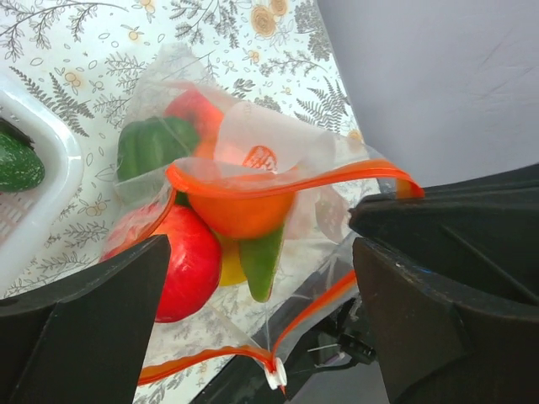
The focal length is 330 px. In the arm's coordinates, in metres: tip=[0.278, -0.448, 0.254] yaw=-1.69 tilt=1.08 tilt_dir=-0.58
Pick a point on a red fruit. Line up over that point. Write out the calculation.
Red fruit: at (194, 273)
Where the gripper would land: (198, 238)
Offset right in the picture ≈ -0.005 m
Offset up in the picture ≈ -0.020 m
Picture right, in the arm's axes = (cos(yaw), sin(yaw)) = (cos(-1.69), sin(-1.69)) = (-0.119, -0.993)
Picture up, in the arm's axes = (-sin(yaw), cos(yaw)) = (0.993, -0.119)
Move = offset right × picture right + offset up × picture up = -0.005 × (-0.119, -0.993) + (-0.020) × (0.993, -0.119) = (-0.019, 0.007) m
Goal = tip + move = (0.278, -0.448) + (-0.019, 0.007) = (0.259, -0.441) m
Distance to move = √((-0.019)² + 0.007²) = 0.02025 m
Lined up before the move (within 0.02 m)? 0.02025 ≥ 0.02, so no
